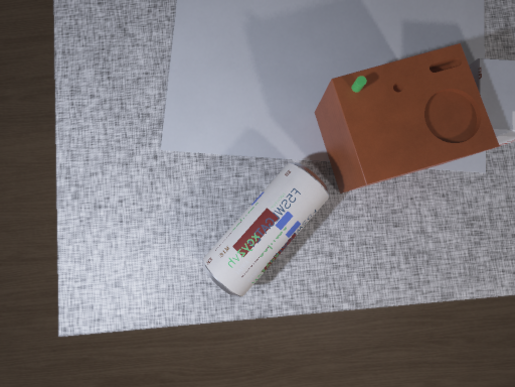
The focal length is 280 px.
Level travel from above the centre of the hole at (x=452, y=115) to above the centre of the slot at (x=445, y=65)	4 centimetres
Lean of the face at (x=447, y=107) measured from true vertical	90°
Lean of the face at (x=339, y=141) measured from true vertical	0°
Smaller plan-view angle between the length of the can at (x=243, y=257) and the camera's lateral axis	48°
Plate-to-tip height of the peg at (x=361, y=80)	1 centimetre
